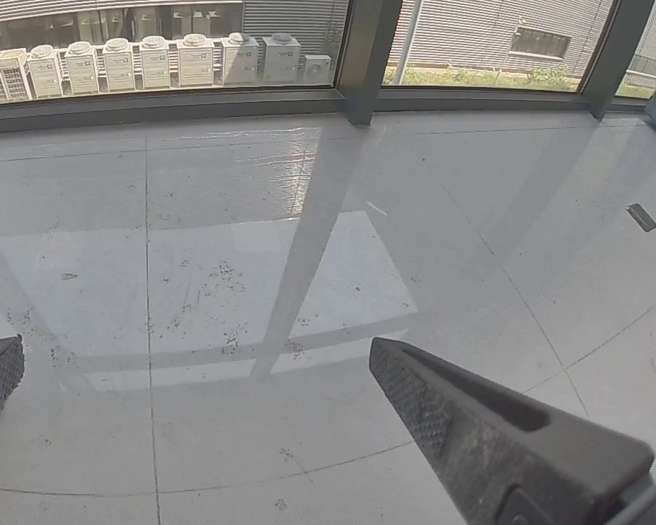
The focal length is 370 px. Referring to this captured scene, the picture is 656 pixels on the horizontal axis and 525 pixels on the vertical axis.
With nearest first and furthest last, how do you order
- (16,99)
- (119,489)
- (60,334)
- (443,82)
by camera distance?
(119,489) → (60,334) → (16,99) → (443,82)

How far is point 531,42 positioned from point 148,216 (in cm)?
164.2

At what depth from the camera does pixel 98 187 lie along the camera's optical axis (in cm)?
75.1

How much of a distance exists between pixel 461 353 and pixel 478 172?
0.623 metres

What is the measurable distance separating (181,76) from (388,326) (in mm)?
891

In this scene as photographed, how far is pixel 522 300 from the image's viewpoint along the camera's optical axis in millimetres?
871

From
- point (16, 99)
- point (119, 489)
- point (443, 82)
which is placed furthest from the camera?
point (443, 82)

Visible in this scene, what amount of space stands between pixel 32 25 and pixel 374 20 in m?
0.982

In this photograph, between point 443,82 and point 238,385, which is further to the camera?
point 443,82

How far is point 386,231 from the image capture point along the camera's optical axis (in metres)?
0.898

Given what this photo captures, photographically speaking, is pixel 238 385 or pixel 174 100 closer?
pixel 238 385

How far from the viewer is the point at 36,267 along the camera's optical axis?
0.589 metres

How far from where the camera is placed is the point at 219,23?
0.867 m

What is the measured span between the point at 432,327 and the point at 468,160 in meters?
0.651

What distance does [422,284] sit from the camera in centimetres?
82.8

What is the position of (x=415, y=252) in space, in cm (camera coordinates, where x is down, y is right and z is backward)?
(-2.0, 20.0, -88.1)

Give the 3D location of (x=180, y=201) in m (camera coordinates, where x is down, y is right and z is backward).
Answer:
(-0.135, -0.336, -0.797)

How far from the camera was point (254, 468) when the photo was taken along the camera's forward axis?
53.9cm

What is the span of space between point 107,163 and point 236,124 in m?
0.408

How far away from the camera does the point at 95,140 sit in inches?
32.98

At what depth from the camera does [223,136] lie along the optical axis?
38.36 inches

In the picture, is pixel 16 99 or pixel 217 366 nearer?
pixel 217 366

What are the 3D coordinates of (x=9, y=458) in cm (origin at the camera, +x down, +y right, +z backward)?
(34.0, -44.0, -40.7)
